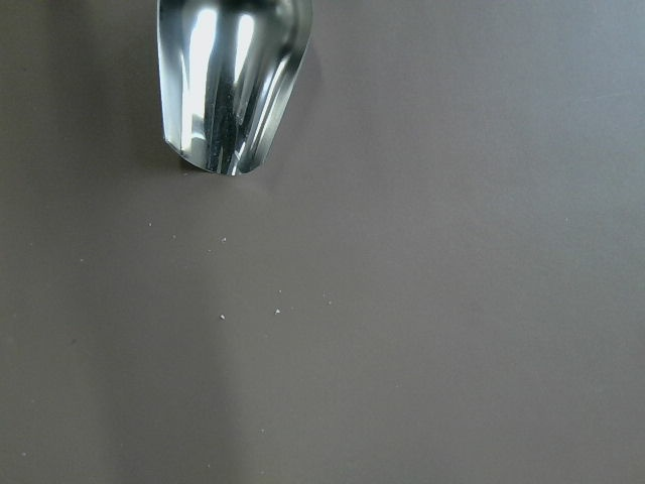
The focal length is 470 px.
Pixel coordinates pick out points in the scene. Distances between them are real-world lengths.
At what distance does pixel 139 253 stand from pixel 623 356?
36.2 centimetres

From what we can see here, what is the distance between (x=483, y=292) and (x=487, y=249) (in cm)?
3.2

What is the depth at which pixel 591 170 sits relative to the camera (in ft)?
1.119

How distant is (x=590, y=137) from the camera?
34.0 cm

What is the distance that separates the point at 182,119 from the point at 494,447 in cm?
32.2

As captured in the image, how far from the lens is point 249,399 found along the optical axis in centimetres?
33.6

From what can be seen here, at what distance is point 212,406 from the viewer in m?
0.335

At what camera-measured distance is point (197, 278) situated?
332 mm

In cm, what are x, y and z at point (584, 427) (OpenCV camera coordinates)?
(19.4, 13.9, 34.7)

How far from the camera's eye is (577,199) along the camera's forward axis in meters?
0.341

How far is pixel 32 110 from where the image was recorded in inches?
12.75

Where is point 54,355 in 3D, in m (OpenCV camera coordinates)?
(-0.190, 0.081, 0.330)

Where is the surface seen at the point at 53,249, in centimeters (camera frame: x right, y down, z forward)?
(-19.0, 0.6, 32.7)

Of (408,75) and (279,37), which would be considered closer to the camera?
(279,37)

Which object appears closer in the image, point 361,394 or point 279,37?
point 279,37

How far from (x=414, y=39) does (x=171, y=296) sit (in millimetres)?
252

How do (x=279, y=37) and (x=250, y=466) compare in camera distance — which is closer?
(x=279, y=37)

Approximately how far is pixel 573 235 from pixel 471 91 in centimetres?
13.0

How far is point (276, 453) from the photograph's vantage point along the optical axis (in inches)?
13.32

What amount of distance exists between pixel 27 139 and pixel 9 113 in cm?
2.2

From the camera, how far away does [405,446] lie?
34.2 centimetres
